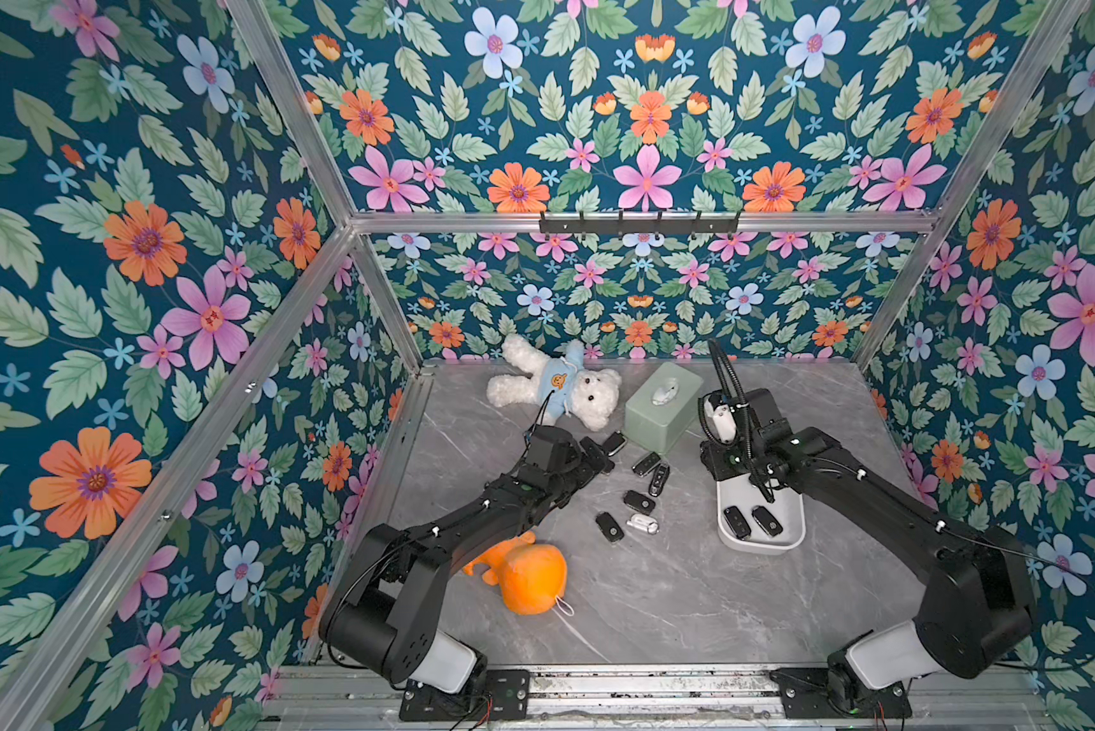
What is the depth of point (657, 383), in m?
1.067
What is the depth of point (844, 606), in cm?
84.6
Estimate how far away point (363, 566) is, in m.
0.463
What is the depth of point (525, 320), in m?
1.160
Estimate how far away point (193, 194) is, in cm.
62.7
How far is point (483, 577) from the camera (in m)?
0.865
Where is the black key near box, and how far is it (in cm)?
(739, 526), 92.1 cm
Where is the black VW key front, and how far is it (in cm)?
(612, 532), 91.9 cm
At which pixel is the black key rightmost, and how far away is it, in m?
(764, 517), 0.937 m
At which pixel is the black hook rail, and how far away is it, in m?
(661, 226), 0.933 m
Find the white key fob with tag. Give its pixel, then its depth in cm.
(650, 525), 93.1 cm
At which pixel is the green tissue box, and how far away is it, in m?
(667, 401), 1.048 m
